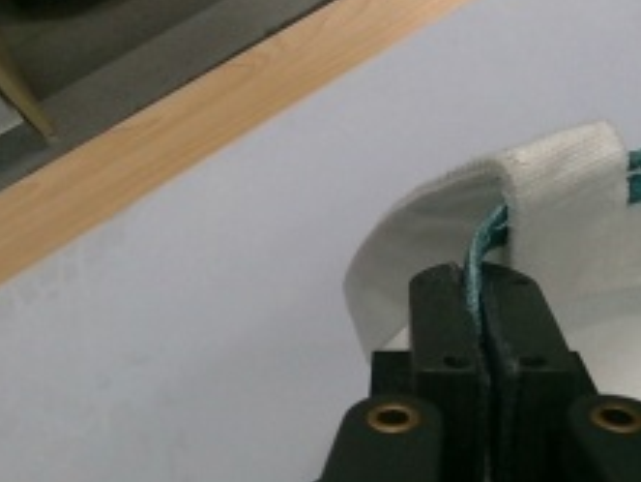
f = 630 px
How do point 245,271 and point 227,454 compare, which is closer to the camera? Point 227,454
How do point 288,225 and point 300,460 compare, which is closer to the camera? Point 300,460
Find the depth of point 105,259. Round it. ~33 cm
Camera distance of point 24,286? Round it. ~34 cm
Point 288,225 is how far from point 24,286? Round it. ~14 cm
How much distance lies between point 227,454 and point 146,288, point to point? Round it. ~10 cm
